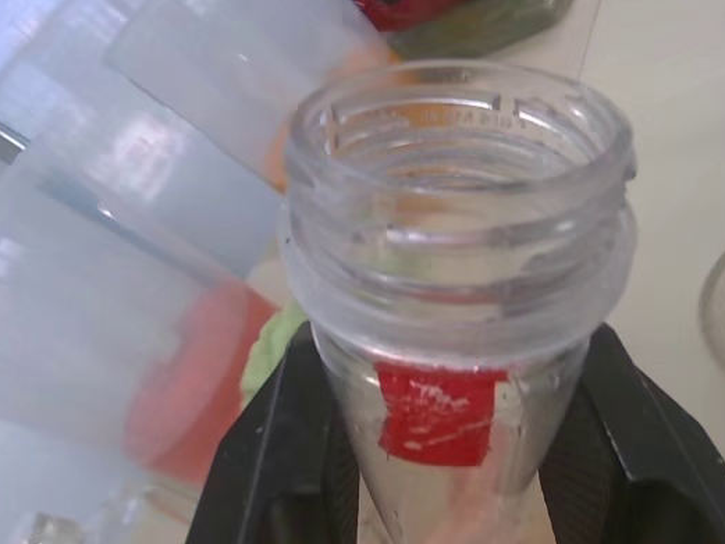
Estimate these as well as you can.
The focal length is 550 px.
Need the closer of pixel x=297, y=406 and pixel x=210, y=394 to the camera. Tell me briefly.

Of pixel x=297, y=406 and pixel x=210, y=394, the camera is closer to pixel x=297, y=406.

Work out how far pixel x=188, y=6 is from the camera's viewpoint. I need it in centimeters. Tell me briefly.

The estimated depth of pixel x=188, y=6 from the camera is 36.5 cm.

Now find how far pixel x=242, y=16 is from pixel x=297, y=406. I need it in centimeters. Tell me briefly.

The direct distance between pixel x=297, y=406 and pixel x=242, y=16 works out to 37.9 cm.

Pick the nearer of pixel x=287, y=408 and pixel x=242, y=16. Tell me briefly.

Depth-wise, of pixel x=287, y=408 and pixel x=242, y=16, the nearer is pixel x=287, y=408.

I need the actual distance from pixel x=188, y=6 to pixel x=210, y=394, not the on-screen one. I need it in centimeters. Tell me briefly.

As the crow flies, pixel x=188, y=6 to pixel x=210, y=394 is 26.6 cm.

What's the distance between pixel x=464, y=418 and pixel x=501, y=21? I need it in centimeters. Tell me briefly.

The segment joining pixel x=464, y=418 and pixel x=501, y=21 has a length of 51.0 cm.

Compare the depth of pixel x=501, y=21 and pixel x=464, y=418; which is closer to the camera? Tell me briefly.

From the camera's viewpoint, the closer of pixel x=501, y=21 and pixel x=464, y=418 is pixel x=464, y=418.

